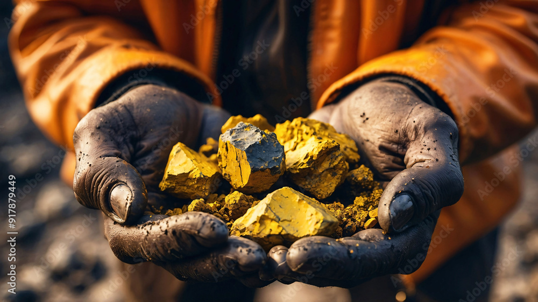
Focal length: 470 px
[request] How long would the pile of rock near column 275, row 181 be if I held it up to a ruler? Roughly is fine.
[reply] Approx. 16 centimetres
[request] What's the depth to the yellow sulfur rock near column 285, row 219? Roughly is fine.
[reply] Approx. 31 centimetres
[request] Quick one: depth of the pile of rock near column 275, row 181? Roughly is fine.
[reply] Approx. 35 centimetres
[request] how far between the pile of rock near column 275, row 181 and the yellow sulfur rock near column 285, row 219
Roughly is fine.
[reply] Approx. 5 centimetres
